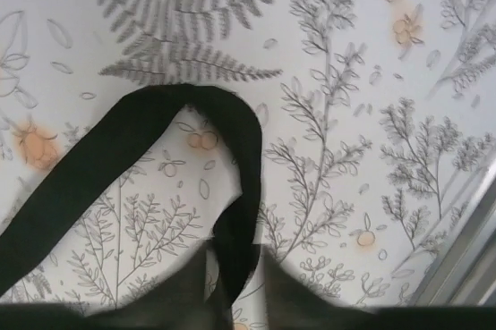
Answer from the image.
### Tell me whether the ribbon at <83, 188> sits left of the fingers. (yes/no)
yes

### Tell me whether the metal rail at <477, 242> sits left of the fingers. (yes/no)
no

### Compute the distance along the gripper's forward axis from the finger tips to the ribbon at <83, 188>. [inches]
1.5 in forward.

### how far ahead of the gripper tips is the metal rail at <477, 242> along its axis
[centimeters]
I'd say 1.9 cm.

